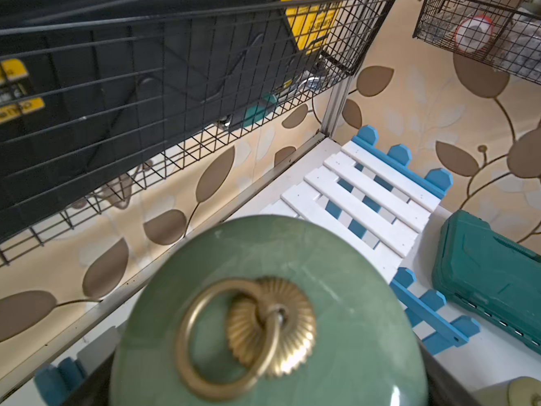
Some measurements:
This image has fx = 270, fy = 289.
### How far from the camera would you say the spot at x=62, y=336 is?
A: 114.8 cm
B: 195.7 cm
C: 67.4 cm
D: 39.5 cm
D

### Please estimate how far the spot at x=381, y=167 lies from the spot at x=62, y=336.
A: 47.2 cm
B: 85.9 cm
A

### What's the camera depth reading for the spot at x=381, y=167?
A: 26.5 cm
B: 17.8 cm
A

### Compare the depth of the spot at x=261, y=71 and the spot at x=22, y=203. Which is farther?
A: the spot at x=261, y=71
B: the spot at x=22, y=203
A

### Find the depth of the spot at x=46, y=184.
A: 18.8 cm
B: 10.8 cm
B

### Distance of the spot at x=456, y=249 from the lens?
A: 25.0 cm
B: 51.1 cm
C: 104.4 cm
B

